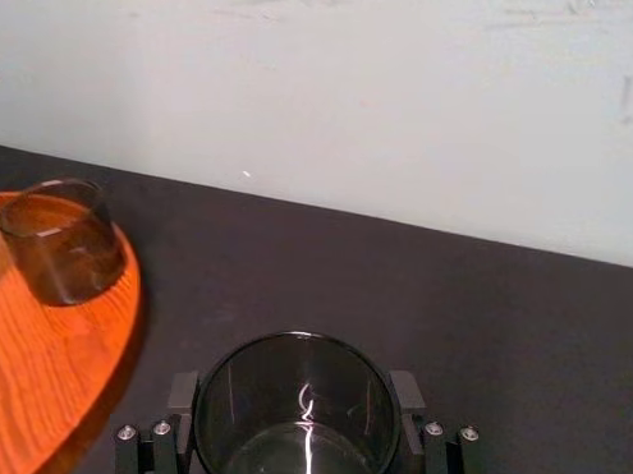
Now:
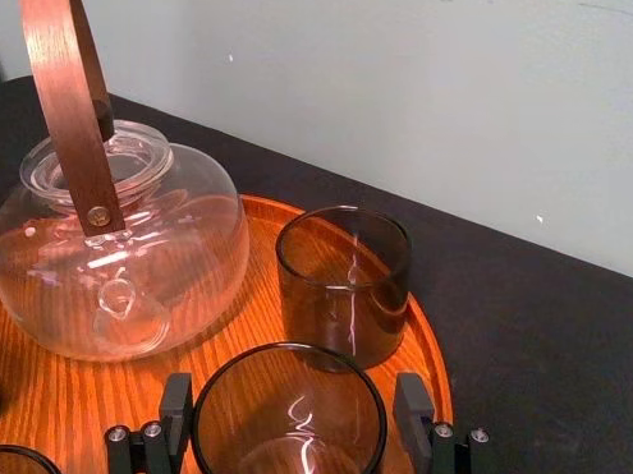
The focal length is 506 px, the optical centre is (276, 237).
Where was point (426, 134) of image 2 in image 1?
[154, 122]
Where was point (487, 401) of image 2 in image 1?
[180, 303]
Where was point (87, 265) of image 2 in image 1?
out of view
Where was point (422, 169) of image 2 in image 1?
[161, 150]
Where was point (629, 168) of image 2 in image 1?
[280, 124]
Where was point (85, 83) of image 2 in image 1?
out of view
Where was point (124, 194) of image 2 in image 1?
out of view
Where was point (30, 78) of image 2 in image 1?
out of view
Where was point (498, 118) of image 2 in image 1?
[194, 101]
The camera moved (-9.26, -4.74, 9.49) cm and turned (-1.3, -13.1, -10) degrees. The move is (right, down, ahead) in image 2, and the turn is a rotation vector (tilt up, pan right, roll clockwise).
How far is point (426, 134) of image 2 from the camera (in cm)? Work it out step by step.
In image 1: (154, 122)
Lens distortion: small
With the camera's turn undone = (154, 122) rotated by (1.3, 13.1, 10) degrees = (293, 104)
Parallax in x = 293 - 426 = -133 px
Pixels from centre = 293 - 276 = 17 px
Depth = (focal length × move right - pixels from centre × move ahead) / parallax = (506 × (-9.26) - 17 × 9.49) / (-133) = (-4685.56 - 161.33) / (-133) = -4846.89 / (-133) = 36.4 cm
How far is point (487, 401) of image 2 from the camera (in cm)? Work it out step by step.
In image 1: (180, 303)
Lens distortion: small
With the camera's turn undone = (180, 303) rotated by (1.3, 13.1, 10) degrees = (288, 283)
Parallax in x = 288 - 487 = -199 px
Pixels from centre = 288 - 276 = 12 px
Depth = (focal length × move right - pixels from centre × move ahead) / parallax = (506 × (-9.26) - 12 × 9.49) / (-199) = (-4685.56 - 113.88) / (-199) = -4799.44 / (-199) = 24.1 cm
